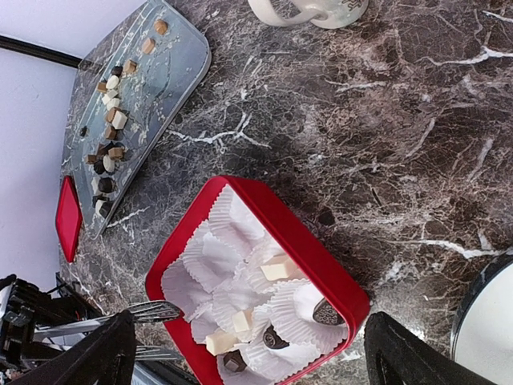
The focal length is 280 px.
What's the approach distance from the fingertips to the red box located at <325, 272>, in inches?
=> 3.6
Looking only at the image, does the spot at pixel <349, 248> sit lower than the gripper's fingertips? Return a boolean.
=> false
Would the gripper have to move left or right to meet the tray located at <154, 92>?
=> left
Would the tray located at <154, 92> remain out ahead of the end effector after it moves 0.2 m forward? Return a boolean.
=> true
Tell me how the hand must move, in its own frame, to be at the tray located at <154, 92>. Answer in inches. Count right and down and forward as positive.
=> (-6.1, -2.3, 14.7)
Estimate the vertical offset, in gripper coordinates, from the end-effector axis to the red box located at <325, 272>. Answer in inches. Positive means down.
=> 2.1
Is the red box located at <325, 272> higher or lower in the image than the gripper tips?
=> higher
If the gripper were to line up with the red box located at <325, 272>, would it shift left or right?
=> right
